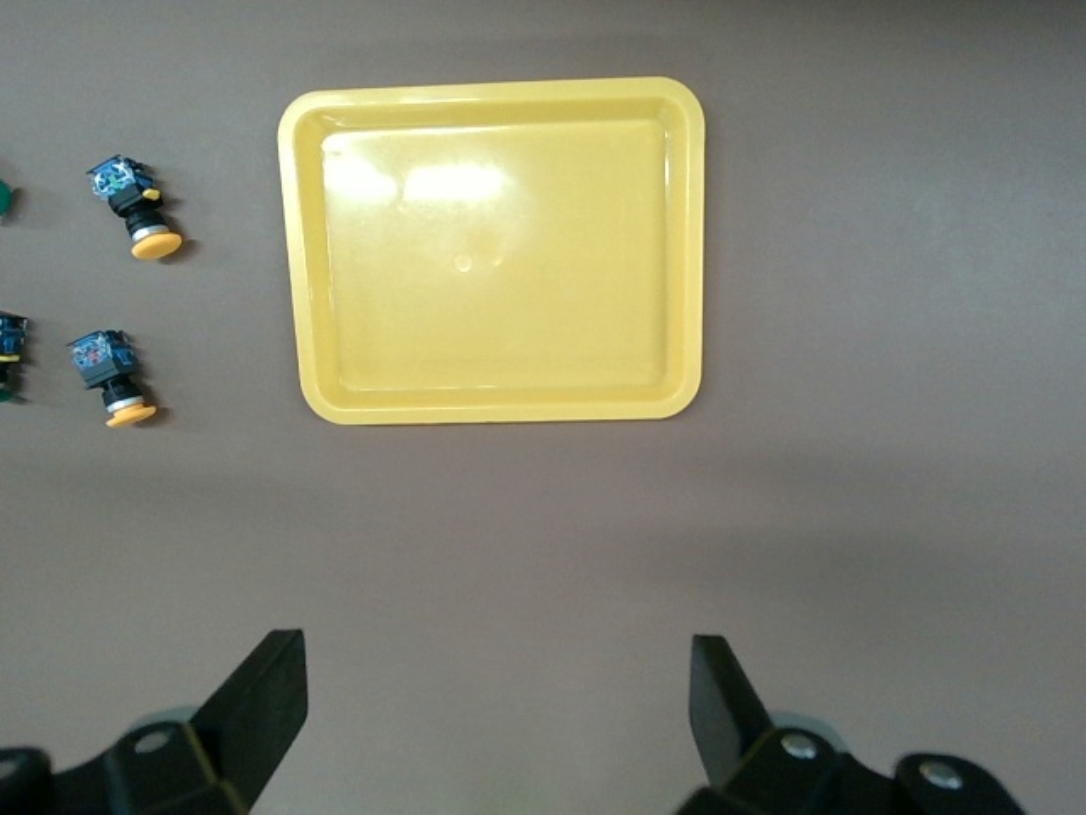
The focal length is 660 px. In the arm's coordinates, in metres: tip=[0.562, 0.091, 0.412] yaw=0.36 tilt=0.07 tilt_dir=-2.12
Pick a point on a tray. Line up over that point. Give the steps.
Tray: at (496, 238)
Going straight down, the gripper lands at: (554, 406)
Offset right in the image ≈ -0.047 m
Offset up in the image ≈ 0.140 m
Image right, in the arm's axes = (cos(yaw), sin(yaw)) = (cos(0.36), sin(0.36)) = (0.936, 0.352)
Image up, in the arm's axes = (-sin(yaw), cos(yaw)) = (-0.352, 0.936)
Move = offset right × image right + offset up × image up = -0.047 × (0.936, 0.352) + 0.140 × (-0.352, 0.936) = (-0.093, 0.114) m
New position = tip + move = (0.562, 0.091) + (-0.093, 0.114) = (0.469, 0.205) m
Distance to move = √((-0.093)² + 0.114²) = 0.147 m
Lined up before the move (within 0.02 m)? 0.147 ≥ 0.02, so no
